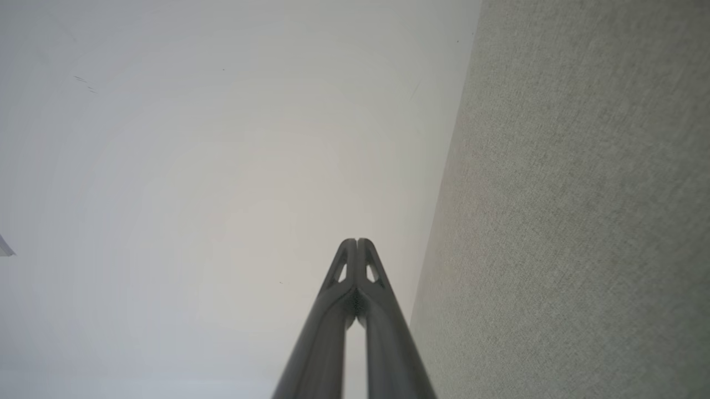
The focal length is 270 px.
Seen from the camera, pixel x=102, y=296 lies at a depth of 31 inches.
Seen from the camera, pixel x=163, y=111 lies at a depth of 21 inches.
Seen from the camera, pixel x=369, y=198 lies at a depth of 26 inches.
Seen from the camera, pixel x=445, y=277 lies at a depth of 13 inches.
